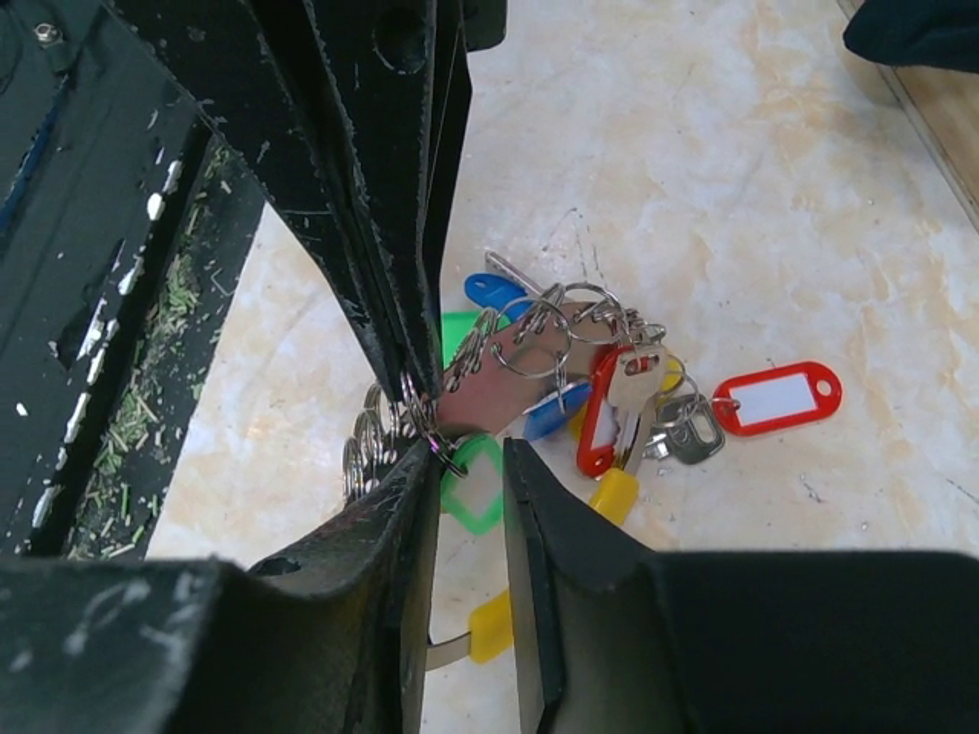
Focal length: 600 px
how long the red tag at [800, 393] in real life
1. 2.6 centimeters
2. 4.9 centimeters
2.

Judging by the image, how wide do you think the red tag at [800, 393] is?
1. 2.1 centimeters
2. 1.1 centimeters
1.

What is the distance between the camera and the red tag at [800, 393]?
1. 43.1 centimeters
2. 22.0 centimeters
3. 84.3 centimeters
2.

